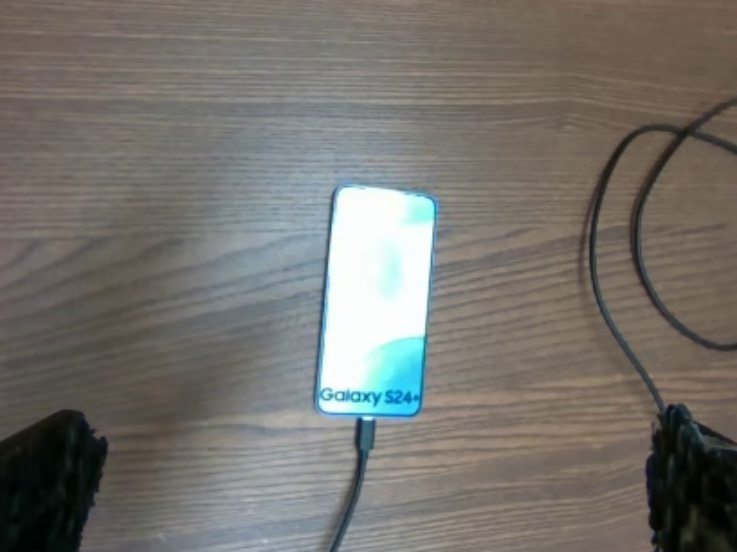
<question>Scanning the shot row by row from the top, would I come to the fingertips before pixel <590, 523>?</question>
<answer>Yes.</answer>
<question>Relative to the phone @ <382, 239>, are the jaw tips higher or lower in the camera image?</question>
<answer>Lower.</answer>
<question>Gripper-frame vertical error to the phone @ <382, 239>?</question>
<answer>Down by 11 centimeters.</answer>
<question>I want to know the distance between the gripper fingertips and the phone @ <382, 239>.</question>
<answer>About 32 centimeters.</answer>
